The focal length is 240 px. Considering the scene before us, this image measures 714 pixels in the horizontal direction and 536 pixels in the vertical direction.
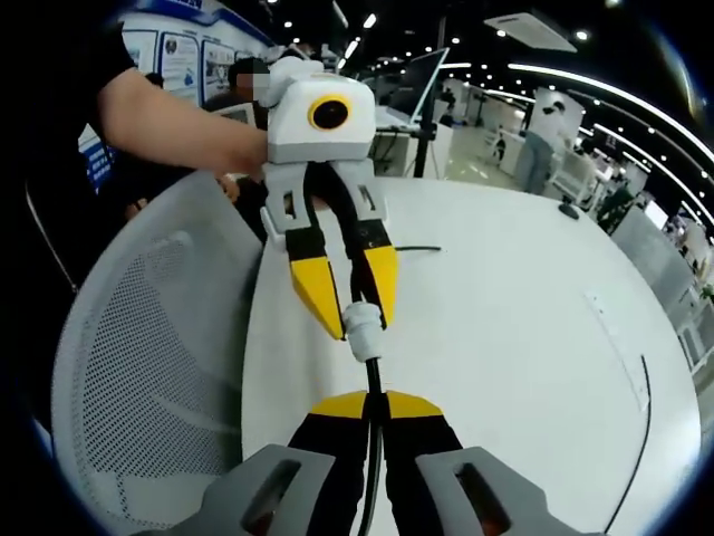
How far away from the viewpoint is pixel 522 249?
0.40 m

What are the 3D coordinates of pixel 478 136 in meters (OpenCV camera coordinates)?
(2.469, -3.087, 4.118)

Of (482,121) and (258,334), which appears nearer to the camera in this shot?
(258,334)

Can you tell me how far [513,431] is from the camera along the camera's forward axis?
170mm

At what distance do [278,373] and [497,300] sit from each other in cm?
29.6

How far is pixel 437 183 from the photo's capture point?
59.3cm

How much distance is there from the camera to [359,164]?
17.5 cm

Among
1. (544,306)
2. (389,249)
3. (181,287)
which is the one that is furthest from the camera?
(544,306)

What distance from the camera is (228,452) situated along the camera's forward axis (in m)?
0.16

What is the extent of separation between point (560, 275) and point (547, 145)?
3355 millimetres

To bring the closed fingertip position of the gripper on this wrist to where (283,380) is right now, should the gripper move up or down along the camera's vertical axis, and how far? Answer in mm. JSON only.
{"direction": "down", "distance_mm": 40}

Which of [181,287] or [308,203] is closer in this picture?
[308,203]

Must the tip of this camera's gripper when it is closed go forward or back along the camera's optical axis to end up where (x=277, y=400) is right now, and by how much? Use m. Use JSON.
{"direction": "forward", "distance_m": 0.067}

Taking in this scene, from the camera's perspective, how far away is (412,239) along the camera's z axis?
388 mm

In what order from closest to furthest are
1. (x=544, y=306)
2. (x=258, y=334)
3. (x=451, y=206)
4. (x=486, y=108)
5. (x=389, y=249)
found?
(x=389, y=249), (x=258, y=334), (x=544, y=306), (x=451, y=206), (x=486, y=108)

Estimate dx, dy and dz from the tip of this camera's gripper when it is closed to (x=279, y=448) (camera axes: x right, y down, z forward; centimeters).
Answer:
(-3.0, -1.0, -7.2)

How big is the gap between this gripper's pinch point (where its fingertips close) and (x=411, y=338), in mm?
136

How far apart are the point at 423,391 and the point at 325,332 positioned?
0.12 meters

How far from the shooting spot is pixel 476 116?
428.6 centimetres

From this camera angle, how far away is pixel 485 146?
3.88 metres

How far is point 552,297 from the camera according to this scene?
311 millimetres

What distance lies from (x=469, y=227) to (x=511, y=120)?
5.63m

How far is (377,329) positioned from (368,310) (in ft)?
0.04

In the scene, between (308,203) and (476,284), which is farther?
(476,284)

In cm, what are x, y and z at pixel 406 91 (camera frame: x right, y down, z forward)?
(12.2, -55.7, 54.0)

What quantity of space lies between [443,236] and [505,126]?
5664mm

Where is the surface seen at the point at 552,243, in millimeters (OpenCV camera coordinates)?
(452, -80, 437)
